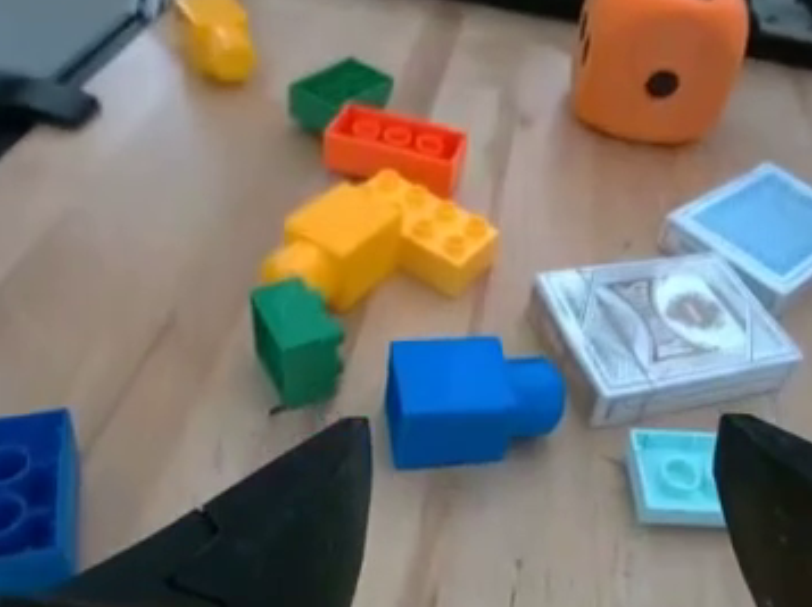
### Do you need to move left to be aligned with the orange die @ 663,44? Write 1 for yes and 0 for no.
0

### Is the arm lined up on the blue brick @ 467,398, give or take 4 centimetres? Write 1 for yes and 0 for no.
0

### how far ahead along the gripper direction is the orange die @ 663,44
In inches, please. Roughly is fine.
About 12 inches

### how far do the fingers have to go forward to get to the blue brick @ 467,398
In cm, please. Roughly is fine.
About 11 centimetres

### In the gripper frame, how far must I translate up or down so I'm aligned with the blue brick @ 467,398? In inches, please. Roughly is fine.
2 inches down

